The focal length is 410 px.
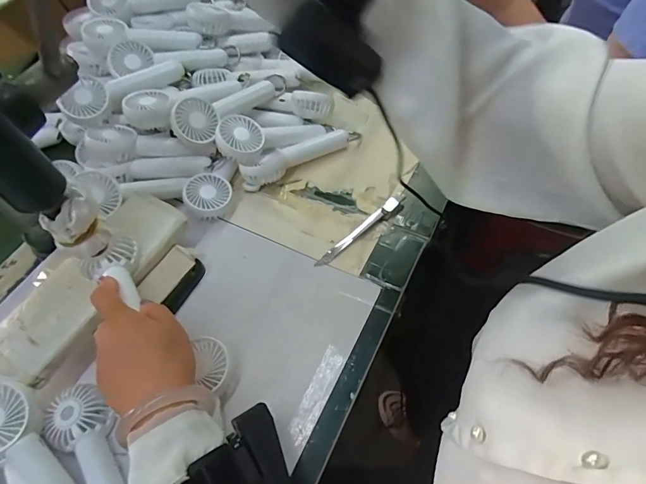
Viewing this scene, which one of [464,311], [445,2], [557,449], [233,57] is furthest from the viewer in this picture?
[464,311]

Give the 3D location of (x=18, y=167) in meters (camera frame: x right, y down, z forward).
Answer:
(-0.226, -0.055, 0.302)

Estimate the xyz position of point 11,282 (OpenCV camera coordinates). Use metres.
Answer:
(-0.368, 0.047, 0.479)

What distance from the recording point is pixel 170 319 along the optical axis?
352mm

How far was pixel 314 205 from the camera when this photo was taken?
505 millimetres

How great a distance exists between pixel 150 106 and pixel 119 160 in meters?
0.077

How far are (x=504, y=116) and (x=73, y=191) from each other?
34.7 centimetres

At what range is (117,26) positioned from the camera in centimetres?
53.7

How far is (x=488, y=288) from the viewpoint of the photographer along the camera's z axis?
0.660 metres

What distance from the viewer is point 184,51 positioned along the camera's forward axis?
549 millimetres

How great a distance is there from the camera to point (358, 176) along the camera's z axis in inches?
20.65

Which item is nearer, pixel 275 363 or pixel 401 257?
pixel 275 363

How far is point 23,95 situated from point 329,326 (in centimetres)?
32.9

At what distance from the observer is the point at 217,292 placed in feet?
1.509

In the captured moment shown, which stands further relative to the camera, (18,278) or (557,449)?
(18,278)

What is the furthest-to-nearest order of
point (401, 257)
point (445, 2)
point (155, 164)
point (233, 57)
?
point (233, 57), point (155, 164), point (401, 257), point (445, 2)

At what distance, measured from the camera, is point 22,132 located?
29.6cm

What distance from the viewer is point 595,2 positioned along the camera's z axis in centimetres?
49.7

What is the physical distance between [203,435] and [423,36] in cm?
30.3

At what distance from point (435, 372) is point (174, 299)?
473 millimetres

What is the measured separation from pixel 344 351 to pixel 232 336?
12.1 cm

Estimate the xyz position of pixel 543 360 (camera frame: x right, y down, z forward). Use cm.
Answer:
(12.0, 6.4, 22.1)
